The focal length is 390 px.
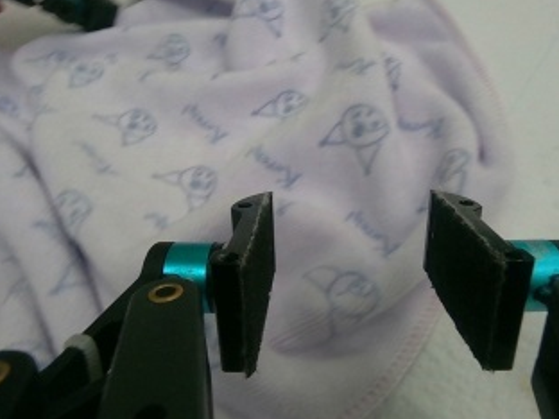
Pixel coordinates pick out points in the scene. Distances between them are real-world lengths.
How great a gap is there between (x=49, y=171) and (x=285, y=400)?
14.2 cm

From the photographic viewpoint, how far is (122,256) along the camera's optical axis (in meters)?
0.147

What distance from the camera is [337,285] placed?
12.3 centimetres

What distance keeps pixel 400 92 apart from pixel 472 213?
0.105m

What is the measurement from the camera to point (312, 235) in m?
0.136

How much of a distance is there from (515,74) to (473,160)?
8.0cm

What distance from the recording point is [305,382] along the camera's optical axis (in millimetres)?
120

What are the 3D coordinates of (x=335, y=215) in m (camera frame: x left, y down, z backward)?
(-0.022, 0.002, -0.147)

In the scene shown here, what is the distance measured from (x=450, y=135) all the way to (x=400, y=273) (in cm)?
7.1

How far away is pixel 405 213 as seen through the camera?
138 millimetres

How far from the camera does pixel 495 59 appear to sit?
0.201 metres

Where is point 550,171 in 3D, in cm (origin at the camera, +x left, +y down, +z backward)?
(-11.4, -1.6, -15.4)

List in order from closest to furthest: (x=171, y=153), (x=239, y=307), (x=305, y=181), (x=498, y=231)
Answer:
(x=239, y=307) < (x=498, y=231) < (x=305, y=181) < (x=171, y=153)

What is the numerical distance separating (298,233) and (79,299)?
0.267 feet

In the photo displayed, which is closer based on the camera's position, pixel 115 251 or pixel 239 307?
pixel 239 307

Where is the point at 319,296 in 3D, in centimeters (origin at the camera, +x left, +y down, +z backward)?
(-1.3, 2.7, -12.3)

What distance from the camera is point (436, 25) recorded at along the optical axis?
187 mm

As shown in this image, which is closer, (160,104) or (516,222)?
(516,222)

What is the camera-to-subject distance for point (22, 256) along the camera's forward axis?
0.161 metres

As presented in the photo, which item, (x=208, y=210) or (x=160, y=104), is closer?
(x=208, y=210)

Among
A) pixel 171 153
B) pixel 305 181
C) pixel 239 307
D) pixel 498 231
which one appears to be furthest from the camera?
pixel 171 153

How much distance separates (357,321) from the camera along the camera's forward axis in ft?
0.405

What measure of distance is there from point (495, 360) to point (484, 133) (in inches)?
4.60
